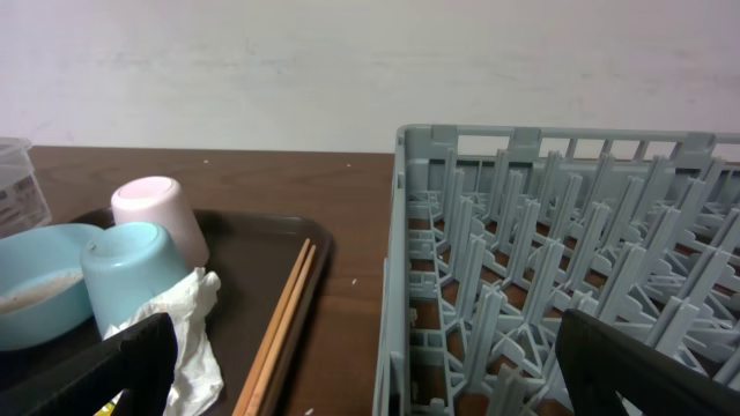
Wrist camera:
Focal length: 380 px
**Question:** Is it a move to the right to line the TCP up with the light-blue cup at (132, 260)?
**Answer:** Nope.

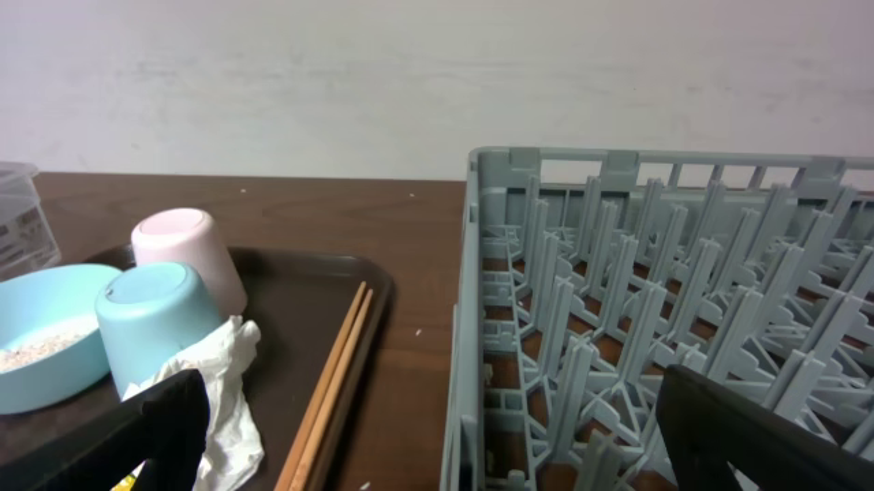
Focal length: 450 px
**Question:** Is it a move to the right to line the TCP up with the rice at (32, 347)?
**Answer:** Nope.

